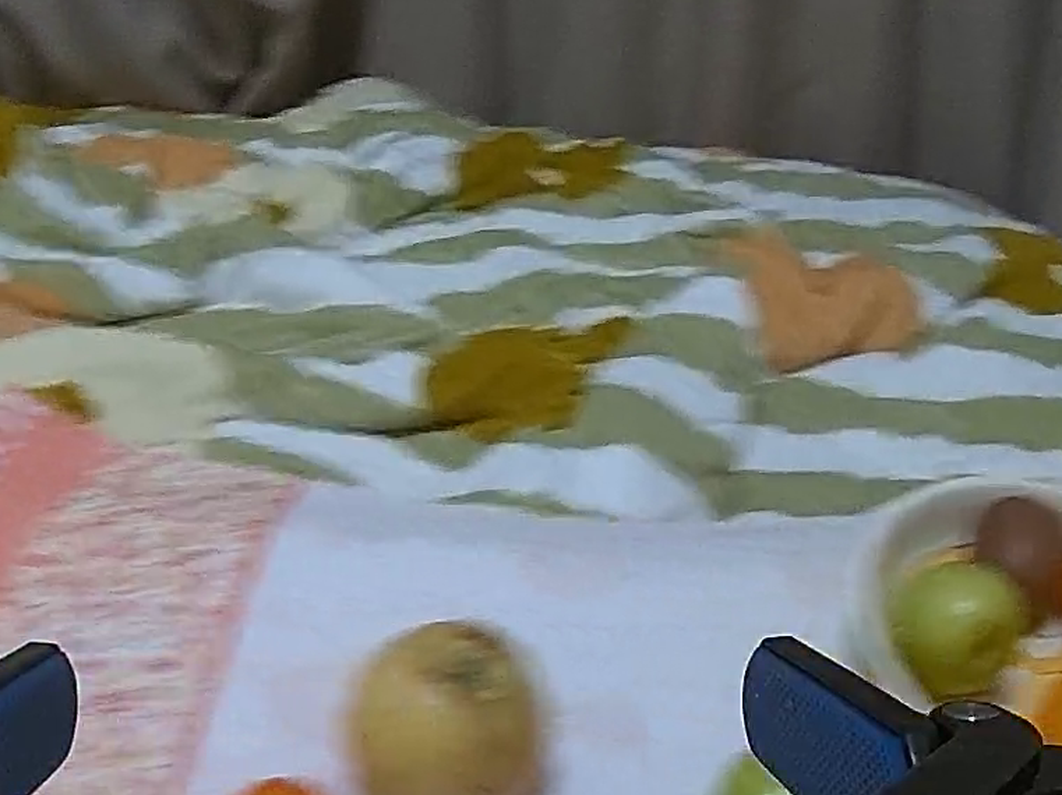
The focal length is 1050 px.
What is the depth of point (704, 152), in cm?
135.6
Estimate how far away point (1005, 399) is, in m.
0.86
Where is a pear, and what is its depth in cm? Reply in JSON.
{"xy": [445, 724], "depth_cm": 31.9}
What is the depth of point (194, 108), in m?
1.45
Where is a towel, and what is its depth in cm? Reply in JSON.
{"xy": [630, 600], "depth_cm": 43.4}
